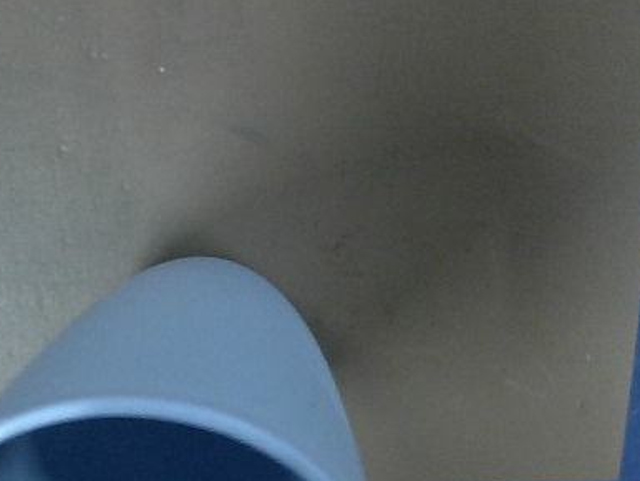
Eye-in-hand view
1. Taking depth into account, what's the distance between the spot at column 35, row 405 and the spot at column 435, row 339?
13.4 cm
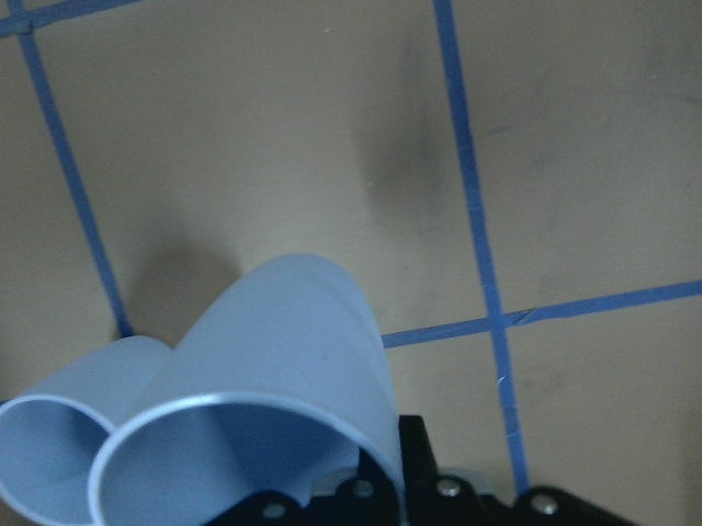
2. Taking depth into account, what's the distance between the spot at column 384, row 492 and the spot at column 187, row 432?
8.4 cm
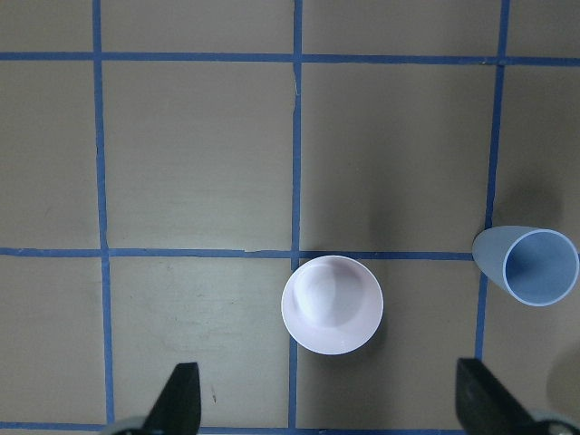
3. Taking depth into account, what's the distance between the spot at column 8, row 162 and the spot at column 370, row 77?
45.4 cm
